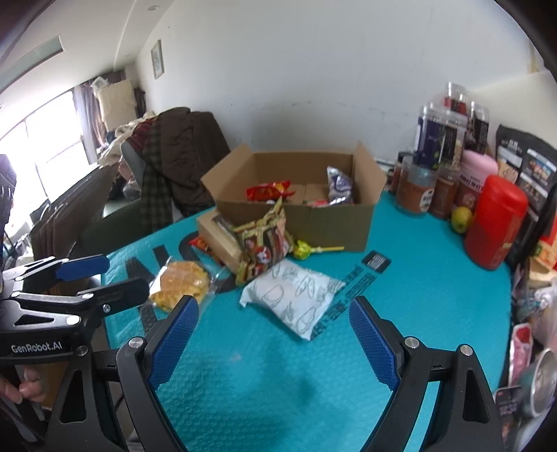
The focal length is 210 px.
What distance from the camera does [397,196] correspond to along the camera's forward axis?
403 millimetres

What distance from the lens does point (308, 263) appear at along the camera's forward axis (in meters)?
0.31

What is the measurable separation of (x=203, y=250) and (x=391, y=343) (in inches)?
11.78

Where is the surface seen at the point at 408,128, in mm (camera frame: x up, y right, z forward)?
(302, 369, 448)

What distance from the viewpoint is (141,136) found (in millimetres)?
680

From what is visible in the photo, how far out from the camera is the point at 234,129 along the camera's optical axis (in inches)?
40.41

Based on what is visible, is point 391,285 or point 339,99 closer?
point 391,285

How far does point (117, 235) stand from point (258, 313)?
944 millimetres

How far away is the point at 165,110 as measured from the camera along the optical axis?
1605mm

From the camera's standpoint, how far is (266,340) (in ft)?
0.73

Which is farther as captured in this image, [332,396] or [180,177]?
[180,177]

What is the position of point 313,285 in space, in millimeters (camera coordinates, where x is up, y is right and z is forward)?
(-54, 43, 235)

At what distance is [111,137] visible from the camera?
1.59 meters

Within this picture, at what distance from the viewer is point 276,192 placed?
40.2 cm

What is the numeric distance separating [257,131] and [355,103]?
51.7 cm

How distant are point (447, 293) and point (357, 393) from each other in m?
0.20

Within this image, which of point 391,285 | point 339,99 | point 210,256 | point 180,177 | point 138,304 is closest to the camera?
point 138,304
